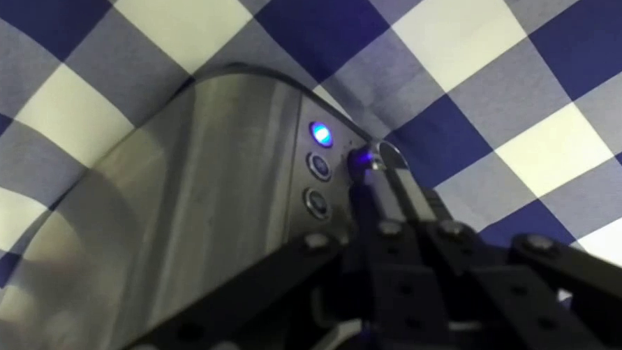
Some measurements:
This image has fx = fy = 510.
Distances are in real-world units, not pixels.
Point (49, 180) and point (195, 285) sit about seventeen centimetres from each other.
Of point (256, 145) and point (49, 180), the shallower in depth is point (256, 145).
Relative to the camera, point (437, 346) sits at a depth of eight centimetres.
Point (195, 285) appears at a camera distance of thirteen centimetres.
The image puts point (271, 105) at a depth of nineteen centimetres.
The depth of point (230, 128) is eighteen centimetres.
Point (489, 172) appears at a camera distance of twenty-six centimetres.
